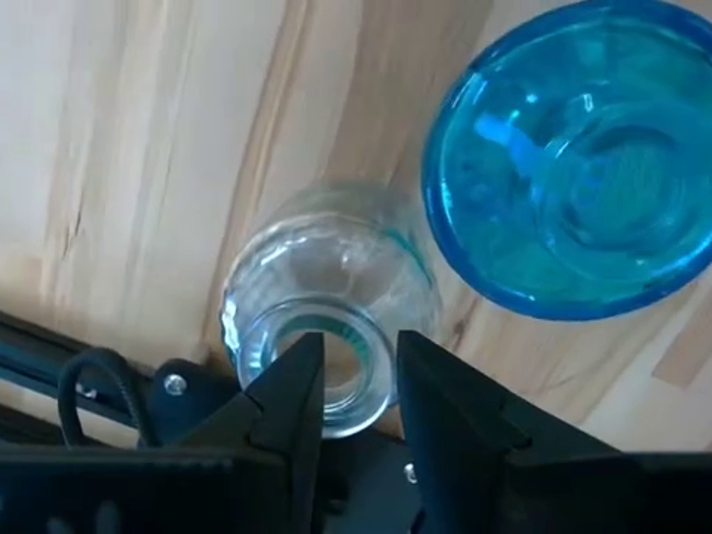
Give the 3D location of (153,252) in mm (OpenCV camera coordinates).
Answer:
(-88, -6, 204)

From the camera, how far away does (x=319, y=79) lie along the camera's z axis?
17.9 cm

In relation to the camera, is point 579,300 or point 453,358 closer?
point 453,358

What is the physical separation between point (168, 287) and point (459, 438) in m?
0.169

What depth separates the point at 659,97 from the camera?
102 millimetres

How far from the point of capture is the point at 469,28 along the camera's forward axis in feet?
0.564

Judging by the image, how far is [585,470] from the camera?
0.046 metres

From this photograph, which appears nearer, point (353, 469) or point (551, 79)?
point (551, 79)

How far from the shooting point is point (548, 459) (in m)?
0.056

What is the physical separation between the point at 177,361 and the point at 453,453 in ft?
0.490

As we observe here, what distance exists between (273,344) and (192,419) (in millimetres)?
101

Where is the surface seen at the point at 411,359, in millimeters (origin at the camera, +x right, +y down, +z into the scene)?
(11, 18, 94)

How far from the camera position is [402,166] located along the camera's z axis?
18.8 cm

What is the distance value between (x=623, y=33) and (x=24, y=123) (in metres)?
0.210

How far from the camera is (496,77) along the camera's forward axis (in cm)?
10.5

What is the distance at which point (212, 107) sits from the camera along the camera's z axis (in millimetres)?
184

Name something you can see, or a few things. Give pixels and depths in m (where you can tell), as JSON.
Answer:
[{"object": "blue vase", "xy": [594, 156], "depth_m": 0.104}, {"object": "small clear vase", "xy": [327, 321]}]

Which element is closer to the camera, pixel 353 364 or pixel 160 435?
pixel 353 364
